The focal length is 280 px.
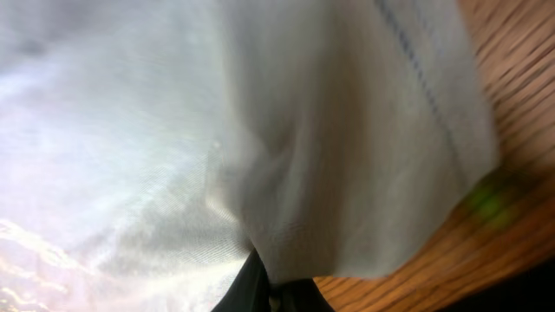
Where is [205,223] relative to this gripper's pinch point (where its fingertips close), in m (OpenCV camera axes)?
(-0.035, 0.000, 0.049)

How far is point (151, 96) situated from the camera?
109mm

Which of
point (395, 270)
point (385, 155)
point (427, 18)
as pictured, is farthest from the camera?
point (395, 270)

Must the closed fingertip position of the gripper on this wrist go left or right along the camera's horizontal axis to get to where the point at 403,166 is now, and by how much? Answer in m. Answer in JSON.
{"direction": "right", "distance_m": 0.048}

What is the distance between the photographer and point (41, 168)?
147 millimetres

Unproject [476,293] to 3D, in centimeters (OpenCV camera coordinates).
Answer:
(8.6, 5.9, 11.9)

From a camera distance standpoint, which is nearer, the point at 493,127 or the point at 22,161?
the point at 493,127

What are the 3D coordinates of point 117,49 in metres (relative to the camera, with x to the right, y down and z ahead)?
(-0.056, -0.038, 0.100)

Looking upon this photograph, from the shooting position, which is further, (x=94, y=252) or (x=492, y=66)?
(x=94, y=252)

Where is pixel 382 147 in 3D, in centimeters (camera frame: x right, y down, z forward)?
(4.0, -0.3, 10.3)

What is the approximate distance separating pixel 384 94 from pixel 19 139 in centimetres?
16.8

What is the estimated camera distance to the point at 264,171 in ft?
0.382

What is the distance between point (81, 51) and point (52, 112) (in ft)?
0.125

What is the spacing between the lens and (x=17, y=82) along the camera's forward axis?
0.116 meters

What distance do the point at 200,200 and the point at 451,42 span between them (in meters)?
0.116

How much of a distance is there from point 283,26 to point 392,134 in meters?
0.053

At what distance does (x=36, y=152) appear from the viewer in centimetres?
14.0

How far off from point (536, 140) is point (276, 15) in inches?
3.70

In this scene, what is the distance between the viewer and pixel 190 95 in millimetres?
106

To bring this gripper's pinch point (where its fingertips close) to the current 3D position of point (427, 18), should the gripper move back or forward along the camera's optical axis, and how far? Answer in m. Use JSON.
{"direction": "back", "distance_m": 0.017}

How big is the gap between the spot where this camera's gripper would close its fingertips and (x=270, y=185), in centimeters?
3.3

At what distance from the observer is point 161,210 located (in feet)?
0.481

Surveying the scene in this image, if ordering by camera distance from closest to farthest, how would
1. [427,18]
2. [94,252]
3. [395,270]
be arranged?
[427,18], [395,270], [94,252]

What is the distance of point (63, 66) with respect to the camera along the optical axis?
0.108 meters

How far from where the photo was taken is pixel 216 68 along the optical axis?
97 mm

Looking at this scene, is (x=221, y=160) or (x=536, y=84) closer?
(x=536, y=84)
